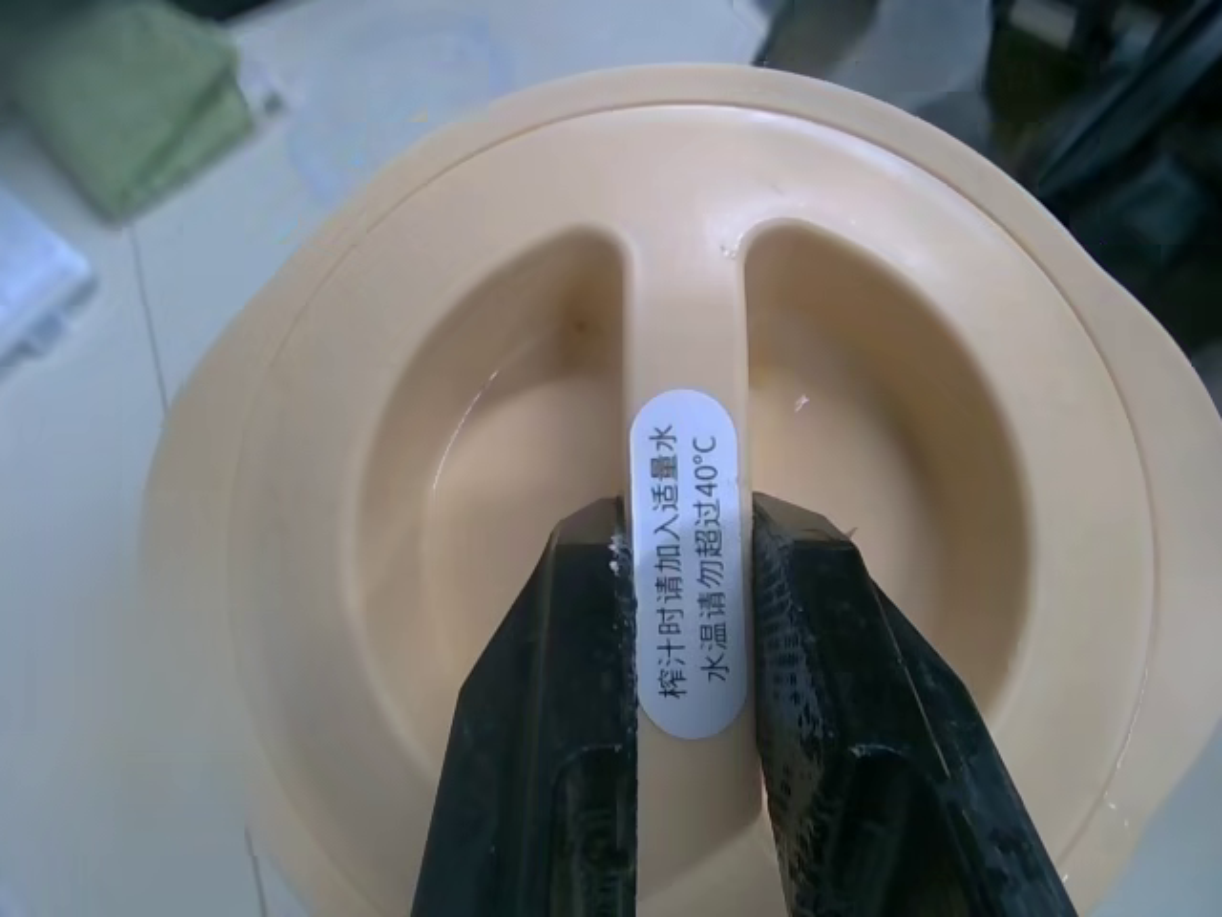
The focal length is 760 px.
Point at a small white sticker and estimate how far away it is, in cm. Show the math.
Location: (684, 440)
Opposite edges: (681, 390), (694, 737)
Size in pixels = sqrt((694 - 681)^2 + (737 - 390)^2) = 347 px
Real size ≈ 4.2 cm
Depth = focal length * real size / size in pixels = 760 * 4.2 / 347 = 9.2 cm
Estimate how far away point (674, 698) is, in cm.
8.6
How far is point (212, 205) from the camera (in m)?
0.438
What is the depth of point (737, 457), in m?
0.094
